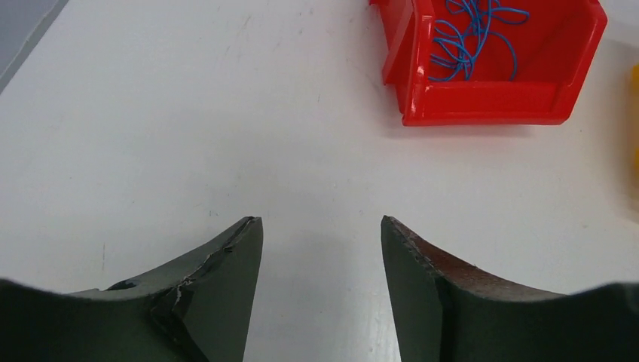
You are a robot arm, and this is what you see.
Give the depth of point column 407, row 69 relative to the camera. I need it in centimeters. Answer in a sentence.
In camera coordinates, point column 407, row 69 has a depth of 22.7 cm.
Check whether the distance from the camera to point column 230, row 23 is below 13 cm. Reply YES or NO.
NO.
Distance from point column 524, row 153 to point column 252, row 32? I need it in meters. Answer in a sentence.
The actual distance between point column 252, row 32 and point column 524, row 153 is close to 0.242 m.
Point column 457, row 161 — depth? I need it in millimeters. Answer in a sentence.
The distance between the lens and point column 457, row 161 is 246 mm.
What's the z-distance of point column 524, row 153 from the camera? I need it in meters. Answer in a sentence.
Point column 524, row 153 sits 0.253 m from the camera.
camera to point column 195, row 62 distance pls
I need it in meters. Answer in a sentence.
In this image, the depth of point column 195, row 62 is roughly 0.259 m.
